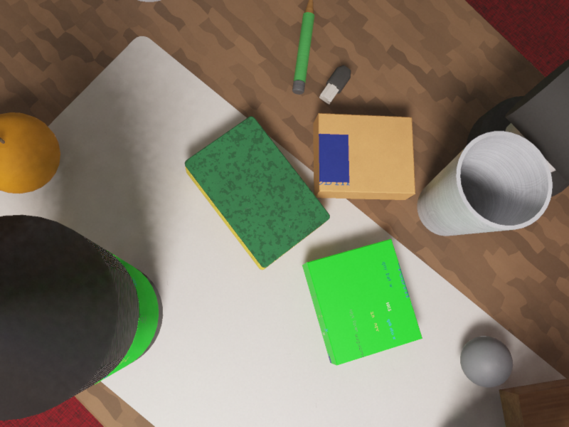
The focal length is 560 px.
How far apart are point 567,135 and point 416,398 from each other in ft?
0.823

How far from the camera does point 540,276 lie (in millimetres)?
524

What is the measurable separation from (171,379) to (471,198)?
0.313m

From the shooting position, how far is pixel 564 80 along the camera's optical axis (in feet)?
1.343

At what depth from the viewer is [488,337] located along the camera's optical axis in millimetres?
477

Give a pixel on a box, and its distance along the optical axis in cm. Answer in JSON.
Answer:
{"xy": [361, 302], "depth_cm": 46.9}

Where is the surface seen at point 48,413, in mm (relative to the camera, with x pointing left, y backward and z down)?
(499, -1179, 421)

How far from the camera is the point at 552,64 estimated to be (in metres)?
1.481

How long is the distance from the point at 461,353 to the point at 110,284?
34.0 cm

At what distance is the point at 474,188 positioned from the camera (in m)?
0.508

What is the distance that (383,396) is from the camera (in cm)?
48.6

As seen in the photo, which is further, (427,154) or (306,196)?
(427,154)

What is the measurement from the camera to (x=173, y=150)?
502 mm

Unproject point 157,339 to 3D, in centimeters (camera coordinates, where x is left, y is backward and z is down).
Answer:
(10.7, -47.1, 10.6)

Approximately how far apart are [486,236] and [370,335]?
0.505 ft

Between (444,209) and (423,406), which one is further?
(423,406)

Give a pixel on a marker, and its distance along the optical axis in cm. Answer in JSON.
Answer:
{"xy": [304, 50], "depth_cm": 52.3}

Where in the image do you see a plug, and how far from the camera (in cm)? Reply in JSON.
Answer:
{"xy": [336, 83], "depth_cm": 52.0}

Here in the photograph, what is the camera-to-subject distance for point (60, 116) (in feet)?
1.623

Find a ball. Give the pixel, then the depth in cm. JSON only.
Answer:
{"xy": [486, 361], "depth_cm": 46.1}
